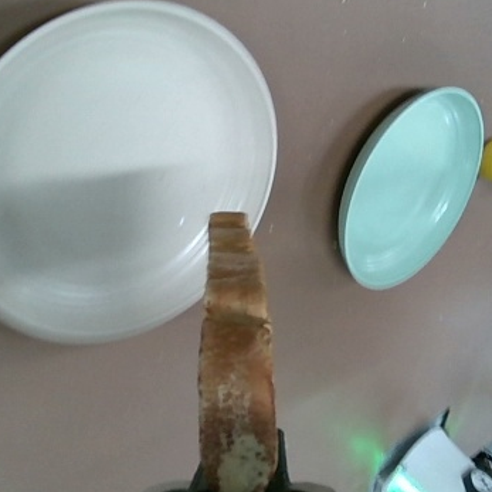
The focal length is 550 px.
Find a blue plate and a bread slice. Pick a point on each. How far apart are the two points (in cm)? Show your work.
Blue plate: pixel (413, 175), depth ≈ 54.0 cm
Bread slice: pixel (240, 444), depth ≈ 11.7 cm
Difference in the image plane ≈ 18.1 cm
Depth difference = 54.0 − 11.7 = 42.3 cm
Distance = √(difference in the image plane² + depth difference²) = √(18.1² + 42.3²) = 46.0 cm
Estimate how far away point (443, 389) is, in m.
0.909
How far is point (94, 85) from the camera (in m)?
0.291
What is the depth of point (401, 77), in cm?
47.1
